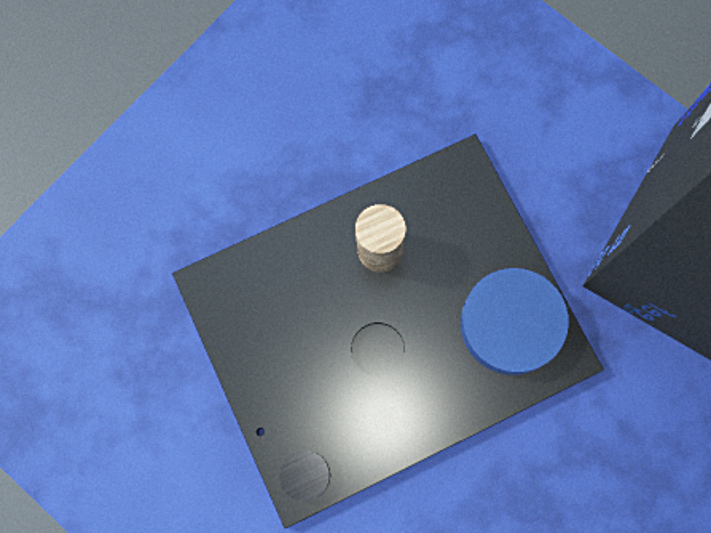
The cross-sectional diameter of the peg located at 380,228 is 2.2 cm.
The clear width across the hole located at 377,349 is 2.5 cm.
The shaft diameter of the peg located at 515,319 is 4.8 cm.
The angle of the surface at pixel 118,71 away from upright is 90°.
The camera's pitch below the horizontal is 76°.
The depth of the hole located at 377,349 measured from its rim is 0.4 cm.
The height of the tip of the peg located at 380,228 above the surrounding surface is 3.5 cm.
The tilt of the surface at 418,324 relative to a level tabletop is 0°.
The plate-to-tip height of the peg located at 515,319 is 1.3 cm.
